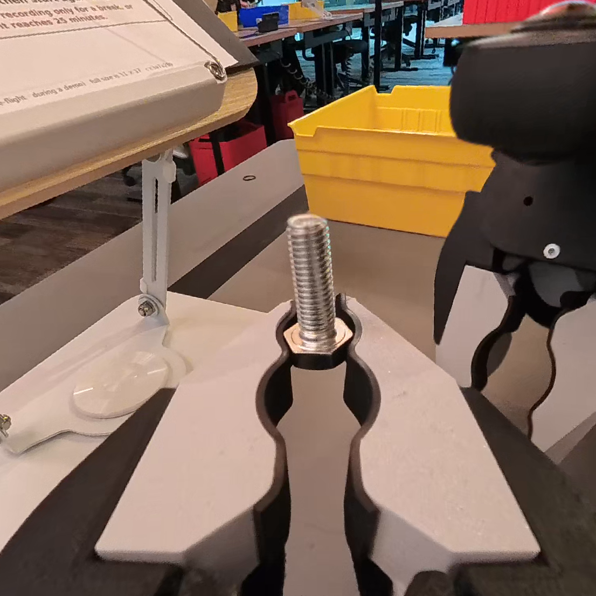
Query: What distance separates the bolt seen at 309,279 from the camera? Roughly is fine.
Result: 0.10 m
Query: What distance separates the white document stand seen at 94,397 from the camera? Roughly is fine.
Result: 0.29 m
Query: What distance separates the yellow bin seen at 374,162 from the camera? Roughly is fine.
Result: 0.44 m
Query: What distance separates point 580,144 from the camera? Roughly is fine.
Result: 0.10 m
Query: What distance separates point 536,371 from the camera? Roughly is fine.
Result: 0.28 m
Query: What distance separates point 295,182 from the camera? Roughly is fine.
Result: 0.63 m
